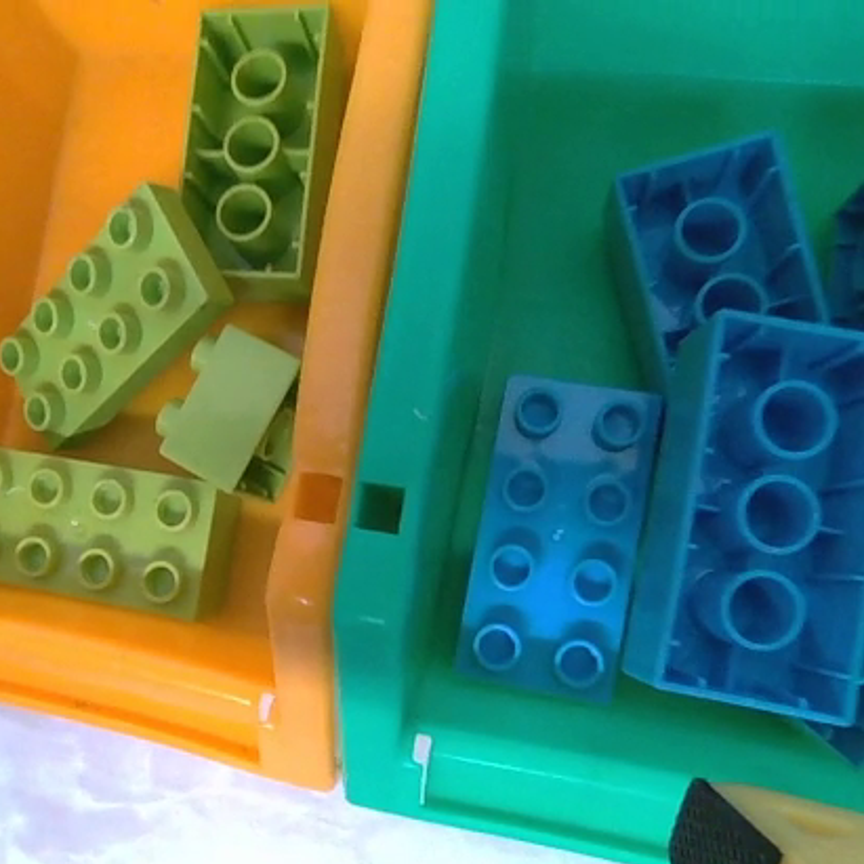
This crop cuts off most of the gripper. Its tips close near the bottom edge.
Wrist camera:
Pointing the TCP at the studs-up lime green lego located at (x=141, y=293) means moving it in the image up.
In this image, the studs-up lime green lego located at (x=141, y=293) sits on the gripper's left.
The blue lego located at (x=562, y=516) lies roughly 9.5 centimeters from the fingertips.
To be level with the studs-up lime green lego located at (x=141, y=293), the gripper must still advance 11.1 centimeters.
